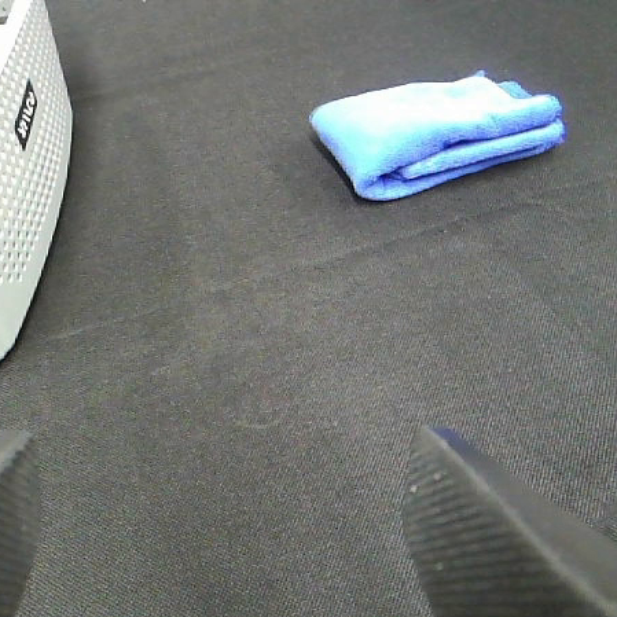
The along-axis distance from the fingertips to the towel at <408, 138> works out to 396 millimetres.
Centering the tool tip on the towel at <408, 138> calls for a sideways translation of 140 millimetres right.
